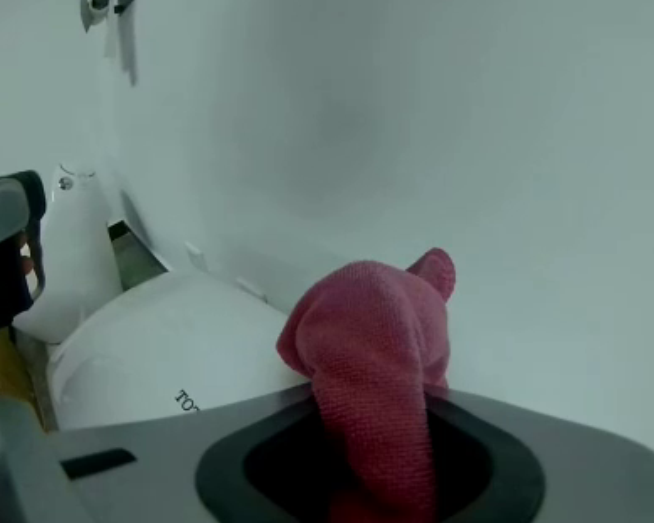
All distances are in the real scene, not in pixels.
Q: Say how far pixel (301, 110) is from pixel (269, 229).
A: 7.3 inches
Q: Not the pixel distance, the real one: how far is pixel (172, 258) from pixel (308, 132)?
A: 34.2 inches
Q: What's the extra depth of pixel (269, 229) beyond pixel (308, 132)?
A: 5.4 inches
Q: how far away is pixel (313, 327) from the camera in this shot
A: 3.8 inches
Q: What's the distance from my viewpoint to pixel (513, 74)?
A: 4.3 inches
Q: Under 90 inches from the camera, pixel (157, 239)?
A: Yes
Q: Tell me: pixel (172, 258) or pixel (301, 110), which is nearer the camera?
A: Pixel (301, 110)
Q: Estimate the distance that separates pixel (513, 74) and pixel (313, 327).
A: 7.3 inches
